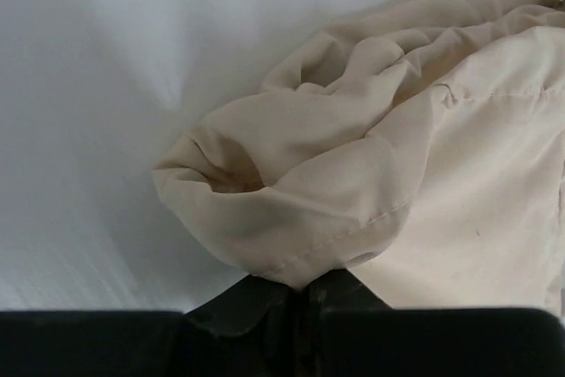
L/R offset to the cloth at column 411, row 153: Right by 33 millimetres
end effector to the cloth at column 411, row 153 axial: 13 millimetres
